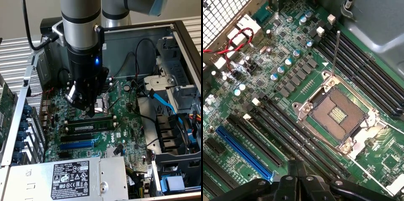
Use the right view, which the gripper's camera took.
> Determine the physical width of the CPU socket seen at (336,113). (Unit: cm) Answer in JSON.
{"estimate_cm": 8.8}
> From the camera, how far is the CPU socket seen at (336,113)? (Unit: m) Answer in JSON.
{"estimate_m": 0.215}
